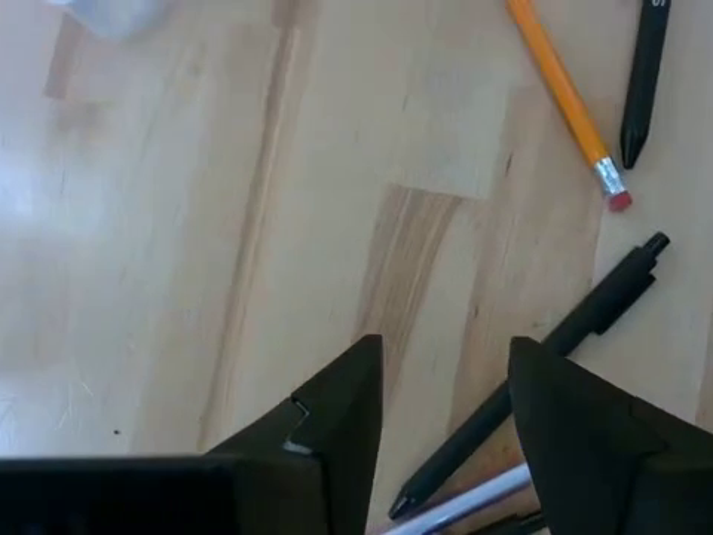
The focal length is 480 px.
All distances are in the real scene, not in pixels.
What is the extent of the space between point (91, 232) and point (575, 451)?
0.23 metres

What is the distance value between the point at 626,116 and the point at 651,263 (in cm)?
5.7

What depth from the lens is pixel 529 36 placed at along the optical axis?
189mm

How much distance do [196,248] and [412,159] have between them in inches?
3.99

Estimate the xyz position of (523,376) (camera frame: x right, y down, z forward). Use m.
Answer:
(0.033, 0.021, 0.091)

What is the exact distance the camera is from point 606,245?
6.90 inches

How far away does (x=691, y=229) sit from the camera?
0.17m

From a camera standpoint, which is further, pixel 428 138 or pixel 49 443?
pixel 49 443

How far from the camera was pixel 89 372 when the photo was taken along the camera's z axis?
0.738 feet

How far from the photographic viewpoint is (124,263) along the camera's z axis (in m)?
0.23

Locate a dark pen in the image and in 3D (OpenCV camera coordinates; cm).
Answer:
(568,335), at (7.9, 2.5, 17.2)

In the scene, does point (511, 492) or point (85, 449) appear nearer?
point (511, 492)

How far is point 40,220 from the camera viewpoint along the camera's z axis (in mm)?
240

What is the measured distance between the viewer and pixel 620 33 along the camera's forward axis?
0.596 feet

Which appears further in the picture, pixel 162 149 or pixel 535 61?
pixel 162 149

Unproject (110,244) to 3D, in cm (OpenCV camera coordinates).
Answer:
(-11.1, -1.0, 22.9)

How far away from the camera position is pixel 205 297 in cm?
21.5

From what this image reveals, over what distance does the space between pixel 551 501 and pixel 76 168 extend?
9.61 inches
